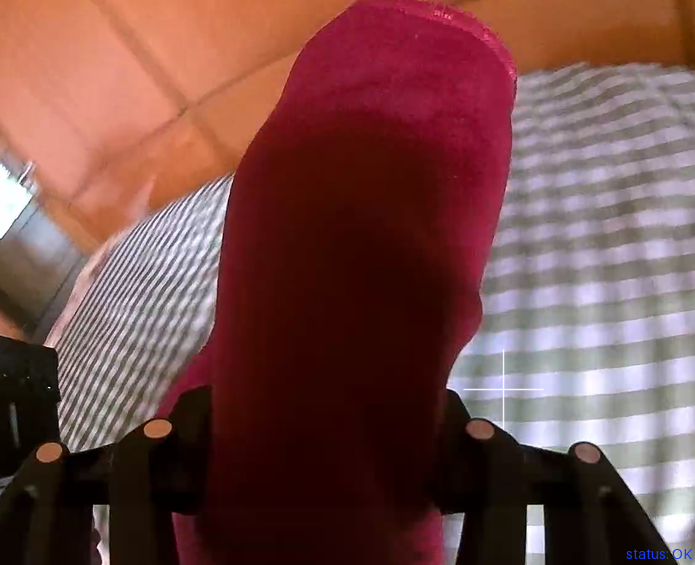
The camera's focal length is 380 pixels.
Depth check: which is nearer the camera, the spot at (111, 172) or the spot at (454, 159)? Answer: the spot at (454, 159)
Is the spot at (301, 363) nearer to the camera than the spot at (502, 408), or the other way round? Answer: the spot at (301, 363)
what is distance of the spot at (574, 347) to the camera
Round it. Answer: 8 inches
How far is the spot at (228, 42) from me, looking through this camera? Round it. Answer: 19 inches
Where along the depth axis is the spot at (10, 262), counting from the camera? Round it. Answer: 100 inches
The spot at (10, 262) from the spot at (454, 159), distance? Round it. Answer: 159 inches
